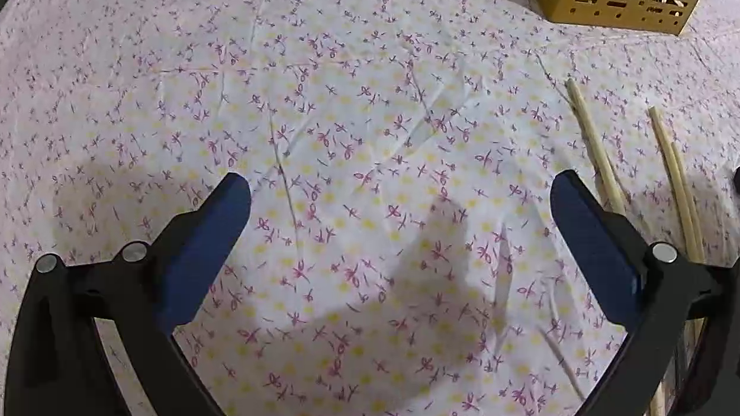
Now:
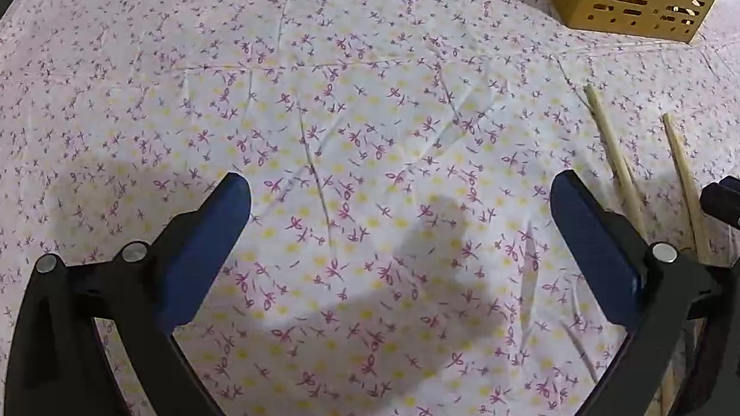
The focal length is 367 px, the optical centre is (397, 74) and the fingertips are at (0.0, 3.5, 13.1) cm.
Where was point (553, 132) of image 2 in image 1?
[531, 129]
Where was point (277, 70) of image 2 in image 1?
[249, 71]
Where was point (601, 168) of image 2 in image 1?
[582, 166]
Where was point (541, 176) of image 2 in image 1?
[517, 175]
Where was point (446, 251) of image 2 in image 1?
[414, 253]
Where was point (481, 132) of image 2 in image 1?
[454, 130]
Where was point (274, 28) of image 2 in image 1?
[248, 29]
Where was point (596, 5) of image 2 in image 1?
out of view
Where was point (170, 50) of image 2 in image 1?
[147, 54]
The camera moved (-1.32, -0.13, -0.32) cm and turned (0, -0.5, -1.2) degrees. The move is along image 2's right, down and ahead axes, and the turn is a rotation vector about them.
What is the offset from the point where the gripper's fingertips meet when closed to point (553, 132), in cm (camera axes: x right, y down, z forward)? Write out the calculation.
In image 1: (531, 129)
Lens distortion: too large to triangulate
Depth ≈ 18.2 cm
Right of the camera ≈ 8.3 cm
Down from the camera ≈ 3.1 cm
Offset = (right, down, depth) − fingertips = (8.3, 3.1, 18.2) − (0.0, 3.5, 13.1) = (8.3, -0.4, 5.1) cm
Between the fingers? no
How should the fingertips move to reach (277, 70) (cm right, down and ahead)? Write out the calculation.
In image 1: (249, 71)
Lens distortion: too large to triangulate
Depth ≈ 19.1 cm
Right of the camera ≈ -6.5 cm
Down from the camera ≈ -0.2 cm
Offset = (right, down, depth) − fingertips = (-6.5, -0.2, 19.1) − (0.0, 3.5, 13.1) = (-6.5, -3.7, 6.0) cm
Between the fingers? no
